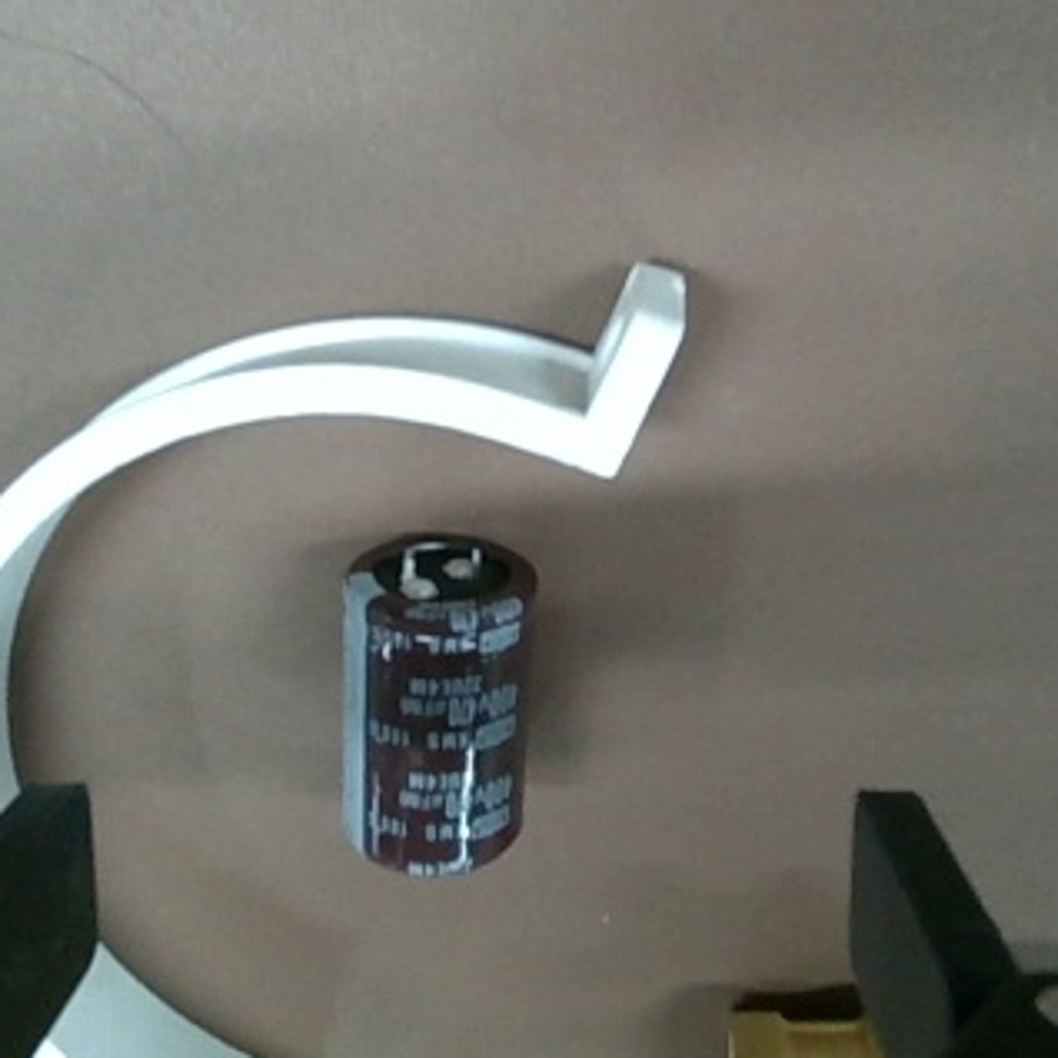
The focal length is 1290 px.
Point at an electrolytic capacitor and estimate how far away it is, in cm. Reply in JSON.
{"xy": [437, 706], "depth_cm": 19.2}
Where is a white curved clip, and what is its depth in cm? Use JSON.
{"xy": [314, 377], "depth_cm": 18.3}
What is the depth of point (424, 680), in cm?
19.1
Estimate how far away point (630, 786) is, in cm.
22.7
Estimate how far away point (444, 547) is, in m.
0.212
